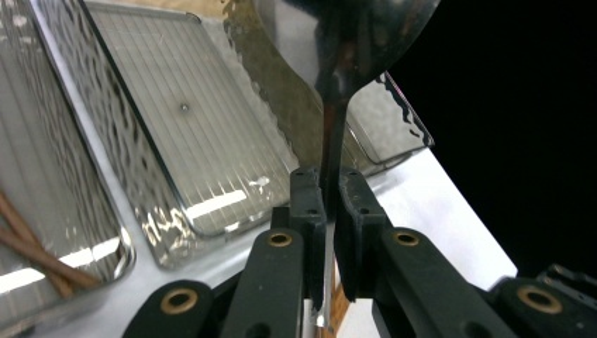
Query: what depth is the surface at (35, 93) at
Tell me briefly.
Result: Maybe 21.2 cm.
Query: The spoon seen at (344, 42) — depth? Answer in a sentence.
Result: I'd estimate 7.7 cm.
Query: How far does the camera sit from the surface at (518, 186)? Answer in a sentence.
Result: It's roughly 94.6 cm from the lens.
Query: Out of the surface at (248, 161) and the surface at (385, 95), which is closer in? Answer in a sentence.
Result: The surface at (248, 161) is nearer the lens.
